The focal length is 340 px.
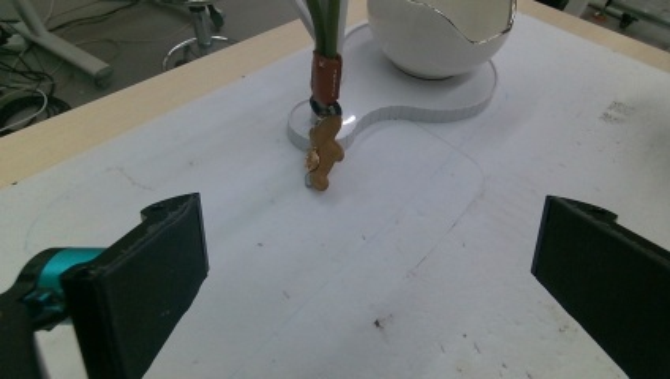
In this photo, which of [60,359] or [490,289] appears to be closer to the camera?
[60,359]

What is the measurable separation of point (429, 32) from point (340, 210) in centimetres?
16.5

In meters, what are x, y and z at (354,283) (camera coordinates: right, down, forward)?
(0.012, 0.059, 0.216)

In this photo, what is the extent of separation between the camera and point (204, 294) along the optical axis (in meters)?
0.20

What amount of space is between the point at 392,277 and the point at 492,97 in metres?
0.24

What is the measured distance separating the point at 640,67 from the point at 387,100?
1.165 feet

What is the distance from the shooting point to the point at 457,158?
29.3 centimetres

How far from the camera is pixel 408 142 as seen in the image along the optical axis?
0.984 feet

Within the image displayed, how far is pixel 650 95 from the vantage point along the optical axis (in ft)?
1.26

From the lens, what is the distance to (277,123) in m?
0.30

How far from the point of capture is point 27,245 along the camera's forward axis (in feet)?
0.70

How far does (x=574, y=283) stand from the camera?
82 mm

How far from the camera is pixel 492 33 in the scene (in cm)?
32.5

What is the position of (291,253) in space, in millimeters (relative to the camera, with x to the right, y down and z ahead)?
(-29, 42, 225)

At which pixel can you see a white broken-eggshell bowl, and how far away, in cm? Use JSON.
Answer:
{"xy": [443, 37], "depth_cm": 27.9}

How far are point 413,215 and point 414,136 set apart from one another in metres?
0.09

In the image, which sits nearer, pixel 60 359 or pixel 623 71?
pixel 60 359
